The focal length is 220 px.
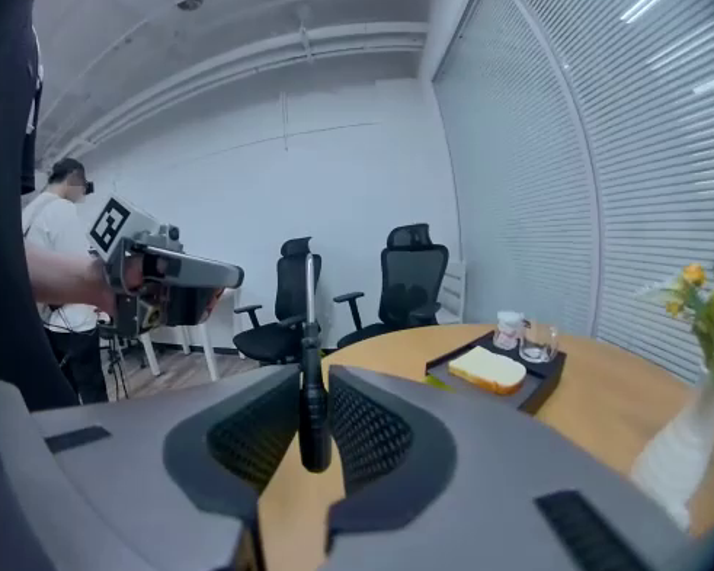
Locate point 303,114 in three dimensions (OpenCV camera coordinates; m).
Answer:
(-0.451, -1.596, 1.641)

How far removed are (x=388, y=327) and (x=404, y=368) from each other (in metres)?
1.020

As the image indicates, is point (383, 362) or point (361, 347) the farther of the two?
point (361, 347)

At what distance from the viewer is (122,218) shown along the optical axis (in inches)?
6.22

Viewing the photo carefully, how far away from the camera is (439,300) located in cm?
199.3

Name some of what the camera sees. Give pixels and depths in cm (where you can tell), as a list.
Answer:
- small white cup [512, 329]: 46.1 cm
- slatted window blinds [579, 157]
- clear glass [540, 340]
- dark shallow box [537, 381]
- pale yellow slab [487, 368]: 41.2 cm
- slim black-handled metal screwdriver [313, 381]: 10.8 cm

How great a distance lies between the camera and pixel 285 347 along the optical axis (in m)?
1.348

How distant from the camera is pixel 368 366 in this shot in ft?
1.962

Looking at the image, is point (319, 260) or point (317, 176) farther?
point (317, 176)

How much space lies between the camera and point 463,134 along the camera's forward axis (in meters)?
1.259

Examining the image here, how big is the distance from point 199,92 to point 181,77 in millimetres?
238

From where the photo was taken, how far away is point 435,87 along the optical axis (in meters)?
1.375

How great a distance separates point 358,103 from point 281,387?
7.540ft

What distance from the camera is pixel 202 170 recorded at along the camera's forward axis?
169.5 centimetres

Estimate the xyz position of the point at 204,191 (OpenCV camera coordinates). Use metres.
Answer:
(-1.509, -0.935, 1.734)

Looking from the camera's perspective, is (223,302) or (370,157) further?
(223,302)

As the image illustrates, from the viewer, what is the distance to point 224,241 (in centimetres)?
183.2

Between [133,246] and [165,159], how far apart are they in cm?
275.2
